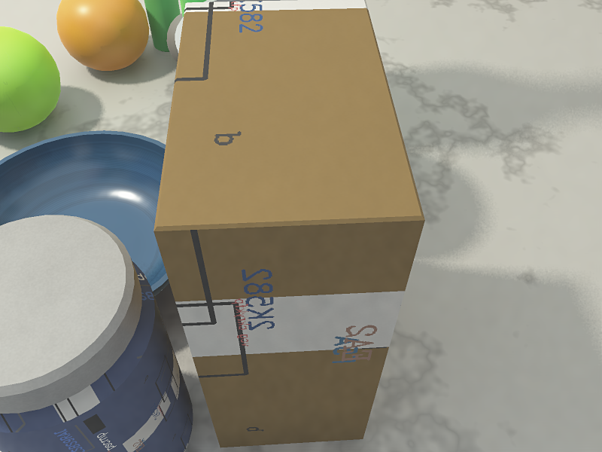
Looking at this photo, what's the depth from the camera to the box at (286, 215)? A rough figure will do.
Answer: Seen from the camera, the box at (286, 215) lies at a depth of 5 inches.
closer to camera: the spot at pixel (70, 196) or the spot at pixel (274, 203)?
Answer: Of the spot at pixel (274, 203) and the spot at pixel (70, 196), the one nearer the lens is the spot at pixel (274, 203).
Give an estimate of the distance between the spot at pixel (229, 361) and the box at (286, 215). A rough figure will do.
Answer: From the spot at pixel (229, 361) to the box at (286, 215) it is 3 inches.
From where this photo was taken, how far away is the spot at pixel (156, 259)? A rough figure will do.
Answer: From the lens, the spot at pixel (156, 259) is about 12 inches away.
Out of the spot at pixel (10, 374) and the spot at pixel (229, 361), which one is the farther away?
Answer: Between the spot at pixel (10, 374) and the spot at pixel (229, 361), the greater distance from the camera belongs to the spot at pixel (229, 361).
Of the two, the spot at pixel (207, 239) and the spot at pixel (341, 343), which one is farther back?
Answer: Between the spot at pixel (207, 239) and the spot at pixel (341, 343), the more distant from the lens is the spot at pixel (341, 343).
